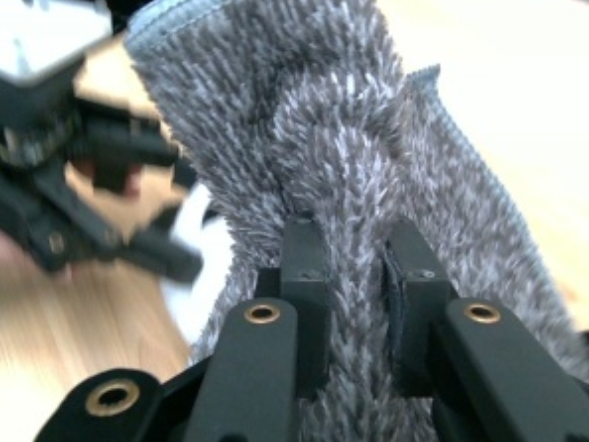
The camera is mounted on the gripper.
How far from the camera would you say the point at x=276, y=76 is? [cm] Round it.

Depth: 9 centimeters.

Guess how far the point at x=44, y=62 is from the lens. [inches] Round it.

7 inches or so.

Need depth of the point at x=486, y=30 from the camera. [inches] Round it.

It's roughly 15 inches from the lens.

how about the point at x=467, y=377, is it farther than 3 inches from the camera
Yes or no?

No.

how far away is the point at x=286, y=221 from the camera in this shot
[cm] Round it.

Looks like 9 centimeters.

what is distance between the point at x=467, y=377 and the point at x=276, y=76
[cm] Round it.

They're about 7 centimeters apart.

